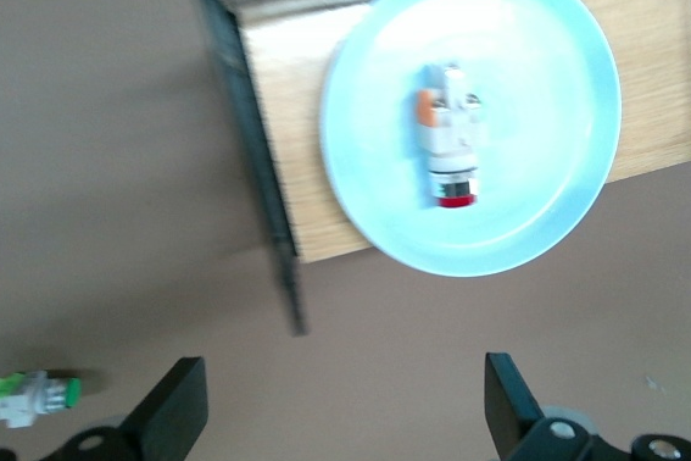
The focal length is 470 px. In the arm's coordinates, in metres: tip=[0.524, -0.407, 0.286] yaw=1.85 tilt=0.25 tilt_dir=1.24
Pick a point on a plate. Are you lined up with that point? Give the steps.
Plate: at (497, 17)
Going straight down, the gripper lands at: (317, 241)
Error right in the picture ~ 0.113 m
Error up in the picture ~ 0.130 m
Picture right, in the arm's axes = (cos(yaw), sin(yaw)) = (cos(1.85), sin(1.85)) = (-0.276, 0.961)
Picture up, in the arm's axes = (-sin(yaw), cos(yaw)) = (-0.961, -0.276)
Move = error right * picture right + error up * picture up = 0.113 * (-0.276, 0.961) + 0.130 * (-0.961, -0.276) = (-0.156, 0.073) m
Goal = tip + move = (0.524, -0.407) + (-0.156, 0.073) = (0.368, -0.334) m
Distance to move = sqrt((-0.156)**2 + 0.073**2) = 0.172 m
Lined up (within 0.02 m)? 0.172 >= 0.02, so no
